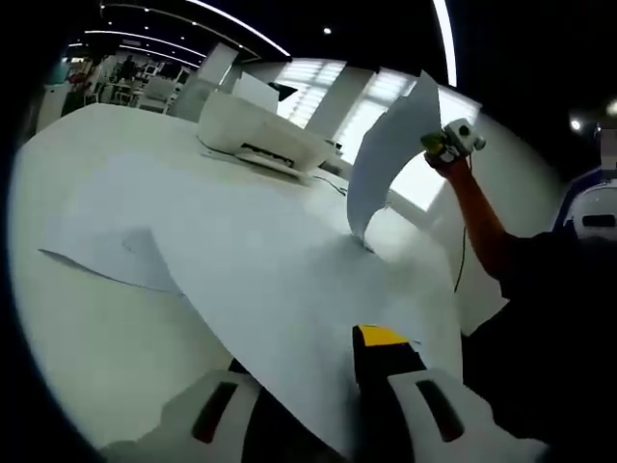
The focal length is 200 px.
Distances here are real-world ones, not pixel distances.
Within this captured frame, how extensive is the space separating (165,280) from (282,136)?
0.530m

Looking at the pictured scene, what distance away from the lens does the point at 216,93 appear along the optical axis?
41.1cm

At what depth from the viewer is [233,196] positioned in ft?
0.886

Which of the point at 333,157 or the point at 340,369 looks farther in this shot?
the point at 333,157

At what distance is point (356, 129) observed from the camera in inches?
106.70

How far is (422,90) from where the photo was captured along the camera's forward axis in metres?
0.193

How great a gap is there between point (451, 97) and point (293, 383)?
323.8cm

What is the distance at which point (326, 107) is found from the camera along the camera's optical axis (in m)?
2.925

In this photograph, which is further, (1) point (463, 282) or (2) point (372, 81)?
(2) point (372, 81)

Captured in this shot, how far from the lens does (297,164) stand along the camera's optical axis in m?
0.692

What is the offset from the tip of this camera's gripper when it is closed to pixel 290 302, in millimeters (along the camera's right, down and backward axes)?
(-23, 6, -30)

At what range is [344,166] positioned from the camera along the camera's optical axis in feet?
9.038

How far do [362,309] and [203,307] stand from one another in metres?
0.149

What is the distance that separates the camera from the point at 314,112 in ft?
9.977

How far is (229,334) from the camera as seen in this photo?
99 millimetres

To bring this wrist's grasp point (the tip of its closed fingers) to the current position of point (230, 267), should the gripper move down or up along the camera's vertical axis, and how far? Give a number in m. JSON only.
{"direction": "up", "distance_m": 0.021}

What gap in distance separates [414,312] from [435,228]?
7.596 ft

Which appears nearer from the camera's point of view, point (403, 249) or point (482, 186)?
point (403, 249)

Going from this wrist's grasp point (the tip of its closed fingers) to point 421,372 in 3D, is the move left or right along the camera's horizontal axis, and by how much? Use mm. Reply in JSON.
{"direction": "right", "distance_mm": 40}

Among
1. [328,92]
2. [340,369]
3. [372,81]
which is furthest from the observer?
[328,92]

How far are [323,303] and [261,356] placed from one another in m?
0.084

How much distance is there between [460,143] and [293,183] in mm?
437

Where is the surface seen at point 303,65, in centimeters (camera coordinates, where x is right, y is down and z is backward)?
(-40.3, -352.5, -323.5)

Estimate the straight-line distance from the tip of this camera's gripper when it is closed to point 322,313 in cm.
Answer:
4.1

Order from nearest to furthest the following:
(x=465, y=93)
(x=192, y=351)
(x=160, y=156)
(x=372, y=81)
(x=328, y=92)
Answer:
1. (x=192, y=351)
2. (x=160, y=156)
3. (x=465, y=93)
4. (x=372, y=81)
5. (x=328, y=92)

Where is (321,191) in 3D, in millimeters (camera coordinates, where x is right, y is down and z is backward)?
(-2, -130, -661)

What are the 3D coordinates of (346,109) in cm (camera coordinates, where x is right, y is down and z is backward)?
(38.0, -188.8, -273.8)
